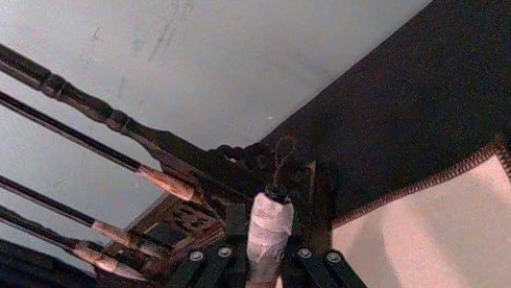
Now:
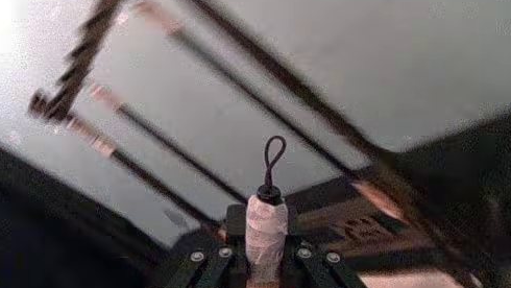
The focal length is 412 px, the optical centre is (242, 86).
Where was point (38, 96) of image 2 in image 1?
out of view
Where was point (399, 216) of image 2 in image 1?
[195, 199]
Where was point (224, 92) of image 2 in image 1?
hidden
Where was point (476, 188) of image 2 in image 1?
[313, 157]
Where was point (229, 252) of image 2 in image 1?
on the gripper
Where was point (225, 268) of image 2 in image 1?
on the gripper
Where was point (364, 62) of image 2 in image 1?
[199, 48]
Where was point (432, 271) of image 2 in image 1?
hidden
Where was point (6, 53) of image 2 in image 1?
out of view
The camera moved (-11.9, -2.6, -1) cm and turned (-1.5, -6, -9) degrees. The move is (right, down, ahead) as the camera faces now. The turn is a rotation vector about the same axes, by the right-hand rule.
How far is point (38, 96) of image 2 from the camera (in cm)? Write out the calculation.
Same point in image 1: out of view, so can't triangulate
Depth by eye: about 41.7 cm
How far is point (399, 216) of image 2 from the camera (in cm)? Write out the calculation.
Same point in image 1: (195, 199)
Lens distortion: small
Corrected for the turn = (195, 199) rotated by (1.5, 6, 9) degrees = (222, 181)
Shift in x = 222 - 399 = -177 px
Pixels from centre = 222 - 242 = -20 px
Depth = (focal length * move right - pixels from centre * move ahead) / shift = (412 * (-11.9) - (-20) * (-1)) / (-177) = (-4902.8 - 20) / (-177) = -4922.8 / (-177) = 27.8 cm
